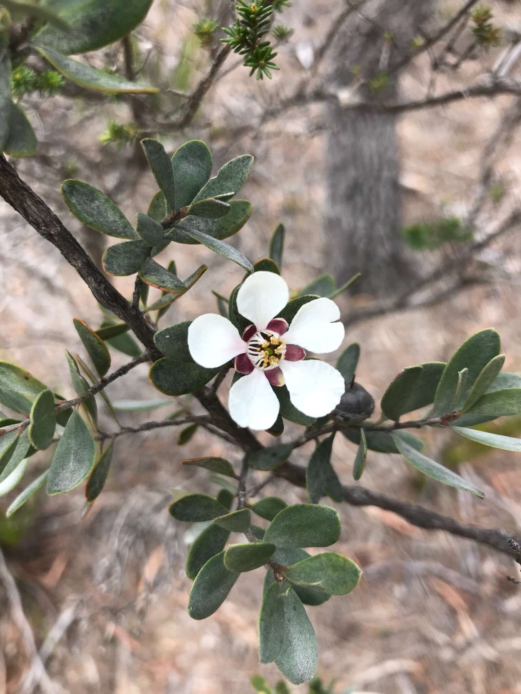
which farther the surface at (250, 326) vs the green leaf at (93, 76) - the surface at (250, 326)
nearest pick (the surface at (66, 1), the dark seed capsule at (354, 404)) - the surface at (66, 1)
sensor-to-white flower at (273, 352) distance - 120 mm
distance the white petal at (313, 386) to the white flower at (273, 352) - 9 mm
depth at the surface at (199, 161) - 116 mm
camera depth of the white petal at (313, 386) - 115 mm
